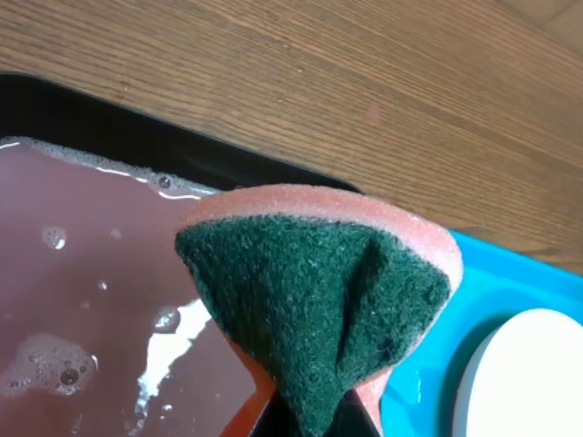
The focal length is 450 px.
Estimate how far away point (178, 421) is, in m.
0.195
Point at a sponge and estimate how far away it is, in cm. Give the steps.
Position in the image: (327, 274)
Opposite edges: (264, 187), (396, 362)
Apparent span = √((396 − 264)² + (362 − 187)²) = 219 px
Physical span ≈ 4.0 cm
Depth = focal length × physical span ÷ apparent span = 450 × 4.0 ÷ 219 = 8.2 cm
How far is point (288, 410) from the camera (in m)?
0.079
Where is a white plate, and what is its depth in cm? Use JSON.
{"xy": [541, 396], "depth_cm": 32.1}
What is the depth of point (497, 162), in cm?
37.5
